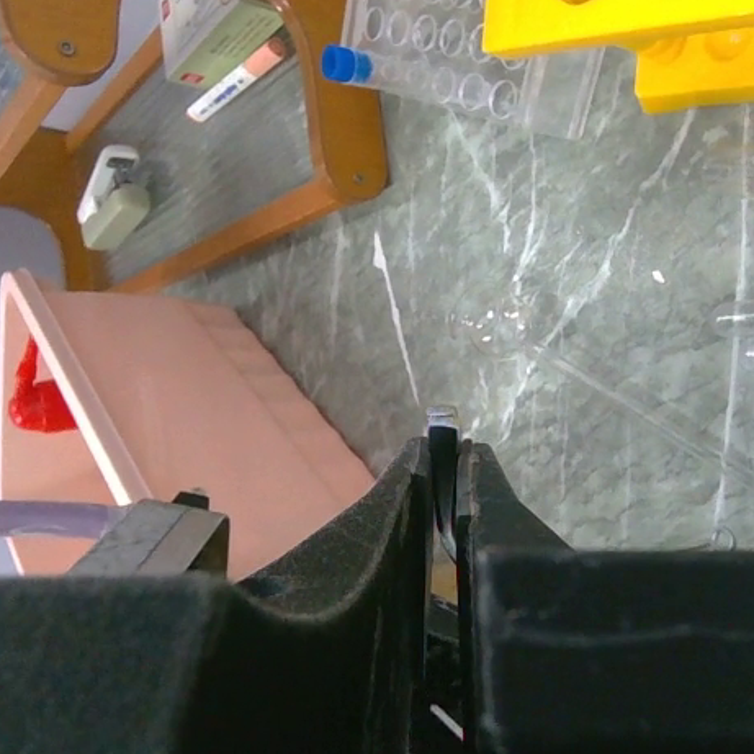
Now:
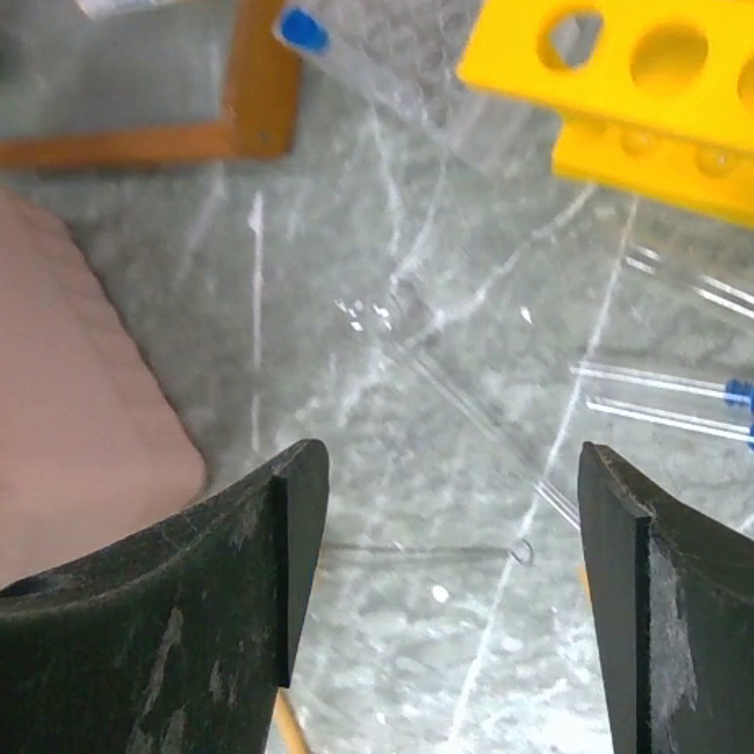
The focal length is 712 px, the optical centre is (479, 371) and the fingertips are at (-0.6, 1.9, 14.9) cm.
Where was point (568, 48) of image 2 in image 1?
out of view
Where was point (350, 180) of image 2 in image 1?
[450, 191]
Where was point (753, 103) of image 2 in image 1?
out of view
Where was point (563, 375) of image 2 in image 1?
[715, 332]
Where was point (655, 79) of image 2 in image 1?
out of view
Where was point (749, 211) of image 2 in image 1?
out of view
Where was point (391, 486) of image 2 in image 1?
[569, 492]
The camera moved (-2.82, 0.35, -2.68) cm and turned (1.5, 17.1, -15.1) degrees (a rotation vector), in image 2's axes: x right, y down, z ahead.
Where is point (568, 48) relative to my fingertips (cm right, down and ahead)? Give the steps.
Match in image 1: out of view, so can't triangulate
Depth by eye ≈ 21.9 cm
Right of the camera = (x − centre x) × depth / focal length = (568 − 479) × 21.9 / 712 = 2.7 cm
Down from the camera = (y − centre y) × depth / focal length = (48 − 371) × 21.9 / 712 = -9.9 cm
From the fingertips = (right, down, depth) − fingertips = (2.7, -9.9, 21.9) − (-0.6, 1.9, 14.9) = (3.3, -11.8, 7.0) cm
Is that point where the fingertips would close? no
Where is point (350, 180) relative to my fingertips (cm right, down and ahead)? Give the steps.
Match in image 1: (450, 191)
Lens distortion: small
With the camera's turn undone = (450, 191) rotated by (-1.5, -17.1, 15.1) degrees = (281, 172)
Disparity in x = 281 − 350 = -69 px
Pixels from centre = 281 − 479 = -198 px
Depth = (focal length × move right − pixels from centre × move ahead) / disparity = (712 × (-2.82) − (-198) × (-2.68)) / (-69) = (-2007.84 − 530.64) / (-69) = -2538.48 / (-69) = 36.8 cm
Right of the camera = (x − centre x) × depth / focal length = (350 − 479) × 36.8 / 712 = -6.7 cm
Down from the camera = (y − centre y) × depth / focal length = (180 − 371) × 36.8 / 712 = -9.9 cm
From the fingertips = (right, down, depth) − fingertips = (-6.7, -9.9, 36.8) − (-0.6, 1.9, 14.9) = (-6.1, -11.8, 21.9) cm
Is that point where the fingertips would close? no
